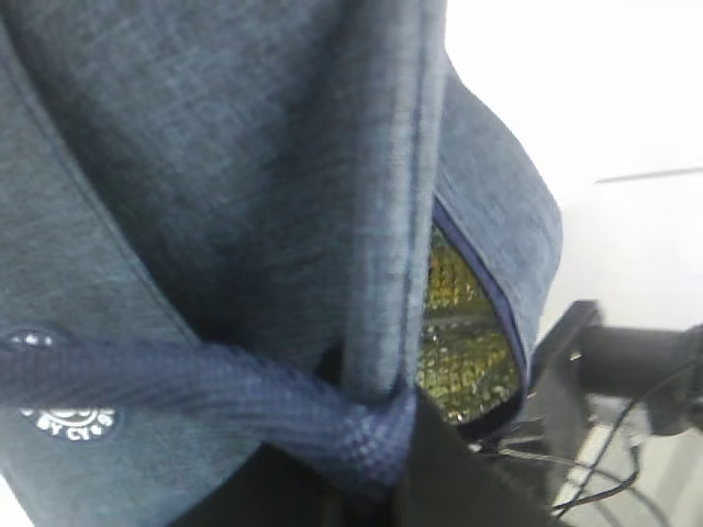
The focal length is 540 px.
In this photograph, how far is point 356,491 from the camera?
0.235 ft

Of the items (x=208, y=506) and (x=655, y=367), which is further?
(x=655, y=367)

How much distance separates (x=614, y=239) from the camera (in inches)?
43.96

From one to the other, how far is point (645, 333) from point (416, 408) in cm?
51.0

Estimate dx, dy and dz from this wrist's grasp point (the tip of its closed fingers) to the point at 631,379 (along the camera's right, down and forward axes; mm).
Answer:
(258, 93, 388)

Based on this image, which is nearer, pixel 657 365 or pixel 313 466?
pixel 313 466

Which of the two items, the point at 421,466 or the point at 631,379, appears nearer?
the point at 421,466

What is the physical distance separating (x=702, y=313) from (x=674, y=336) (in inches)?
27.14

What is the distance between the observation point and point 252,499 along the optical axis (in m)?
0.066

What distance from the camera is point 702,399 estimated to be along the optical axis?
0.465 meters

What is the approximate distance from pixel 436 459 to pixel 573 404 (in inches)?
20.67

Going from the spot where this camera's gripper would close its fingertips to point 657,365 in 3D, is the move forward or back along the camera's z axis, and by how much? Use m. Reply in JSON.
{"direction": "forward", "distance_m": 0.373}

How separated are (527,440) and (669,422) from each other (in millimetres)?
123

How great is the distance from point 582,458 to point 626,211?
678 millimetres

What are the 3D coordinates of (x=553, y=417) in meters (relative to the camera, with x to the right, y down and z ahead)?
(0.190, 0.163, 0.515)

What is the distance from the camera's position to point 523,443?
486 millimetres

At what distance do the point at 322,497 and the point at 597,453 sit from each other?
577 millimetres

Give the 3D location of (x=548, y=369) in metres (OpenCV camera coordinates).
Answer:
(0.186, 0.118, 0.515)

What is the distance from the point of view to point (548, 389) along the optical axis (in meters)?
0.514

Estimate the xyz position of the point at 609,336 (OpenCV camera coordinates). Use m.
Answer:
(0.253, 0.090, 0.537)

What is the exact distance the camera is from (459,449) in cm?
8.0

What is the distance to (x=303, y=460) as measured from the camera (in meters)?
0.075

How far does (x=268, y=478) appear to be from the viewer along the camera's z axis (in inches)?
2.78

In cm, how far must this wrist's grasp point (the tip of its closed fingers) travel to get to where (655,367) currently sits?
46.9
